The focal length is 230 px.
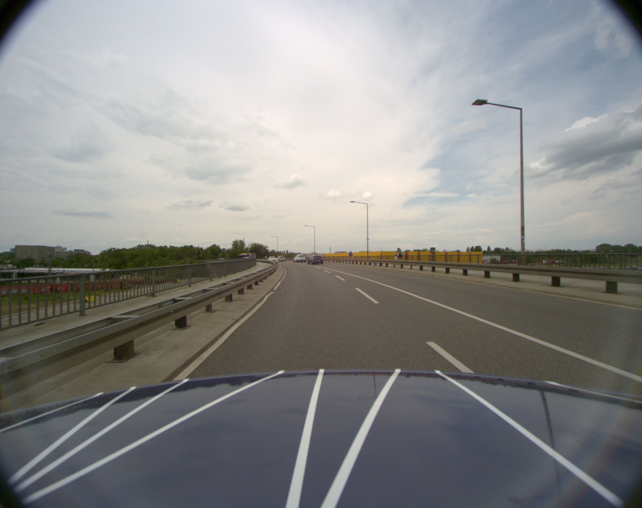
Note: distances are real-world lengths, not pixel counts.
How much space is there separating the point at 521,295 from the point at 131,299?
42.4 feet

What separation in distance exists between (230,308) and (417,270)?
14.2 meters

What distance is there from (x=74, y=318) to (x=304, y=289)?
290 inches

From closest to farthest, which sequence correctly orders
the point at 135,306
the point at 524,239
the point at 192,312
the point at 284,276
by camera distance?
the point at 192,312 → the point at 135,306 → the point at 524,239 → the point at 284,276

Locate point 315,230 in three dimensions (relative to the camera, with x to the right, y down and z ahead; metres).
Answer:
(-1.68, -6.48, 56.81)

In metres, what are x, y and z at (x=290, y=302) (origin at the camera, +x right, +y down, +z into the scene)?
(-1.12, 1.65, 7.99)

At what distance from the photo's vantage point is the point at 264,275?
11397 mm

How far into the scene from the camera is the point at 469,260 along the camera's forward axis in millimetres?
14506

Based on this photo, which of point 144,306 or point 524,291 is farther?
point 524,291

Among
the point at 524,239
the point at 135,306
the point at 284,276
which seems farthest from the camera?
the point at 284,276

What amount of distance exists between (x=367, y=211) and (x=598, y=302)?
27319 millimetres

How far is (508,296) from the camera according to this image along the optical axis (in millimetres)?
7399

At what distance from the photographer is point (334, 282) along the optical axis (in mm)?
12905

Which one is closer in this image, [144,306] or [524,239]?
[144,306]

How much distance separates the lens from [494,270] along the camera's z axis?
932cm

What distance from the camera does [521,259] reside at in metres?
11.3

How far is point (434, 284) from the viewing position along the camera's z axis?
10.4m

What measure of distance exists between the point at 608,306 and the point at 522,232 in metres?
7.15

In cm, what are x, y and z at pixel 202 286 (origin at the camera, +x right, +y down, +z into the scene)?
(-584, 145, 1100)

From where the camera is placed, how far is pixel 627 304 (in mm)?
5491

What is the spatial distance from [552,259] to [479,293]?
499cm

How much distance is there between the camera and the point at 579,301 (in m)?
6.12

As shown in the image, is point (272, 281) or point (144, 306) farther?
point (272, 281)
